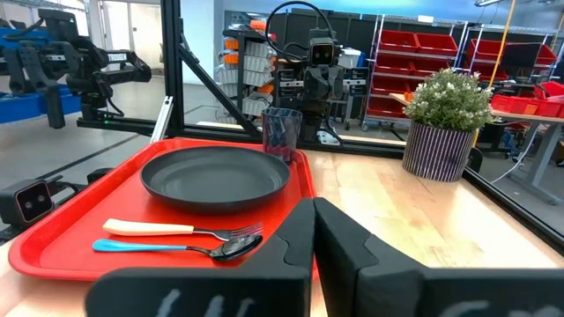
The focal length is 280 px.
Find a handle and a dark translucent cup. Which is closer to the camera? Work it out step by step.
Handle: at (118, 227), depth ≈ 35.3 cm
Dark translucent cup: at (280, 119), depth ≈ 57.2 cm
Comparison: 35.3 < 57.2
Answer: handle
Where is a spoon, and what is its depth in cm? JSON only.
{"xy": [238, 246], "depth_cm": 32.4}
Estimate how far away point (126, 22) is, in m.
4.366
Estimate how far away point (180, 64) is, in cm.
69.5
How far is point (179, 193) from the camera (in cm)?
46.0
